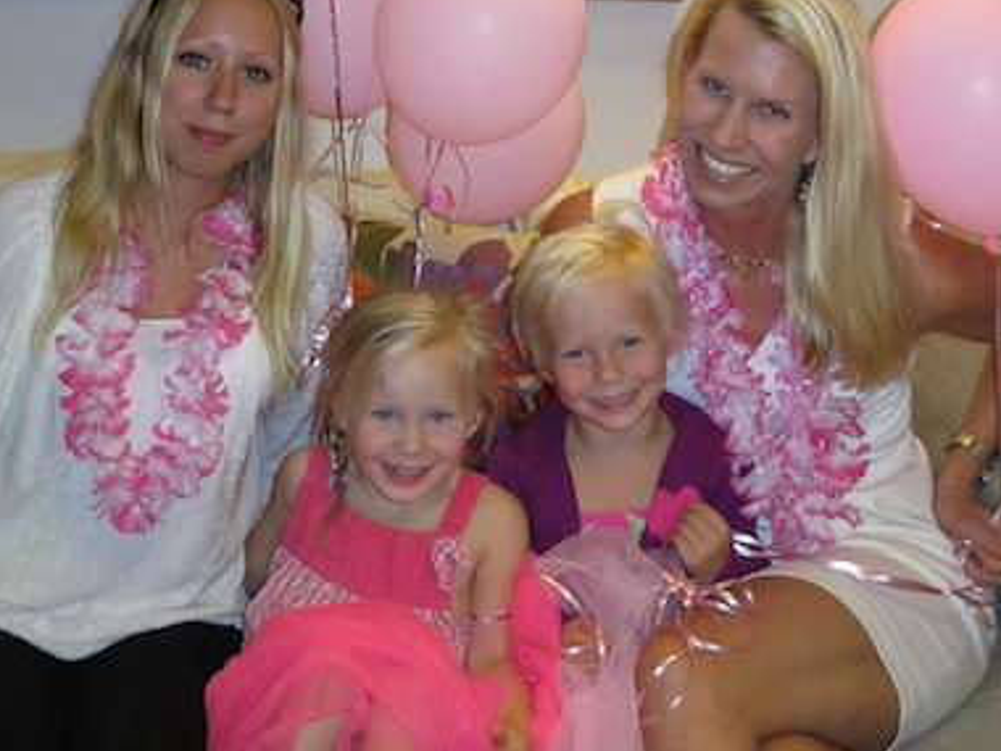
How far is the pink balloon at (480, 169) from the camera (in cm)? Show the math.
Opposite edges: (391, 164), (584, 138)
True size ≈ 27.0 cm
Apparent size = √((584 − 391)² + (164 − 138)²) = 195 px
Focal length ≈ 1590 px
Distance = focal length × true size ÷ apparent size = 1590 × 27.0 ÷ 195 = 220.2 cm
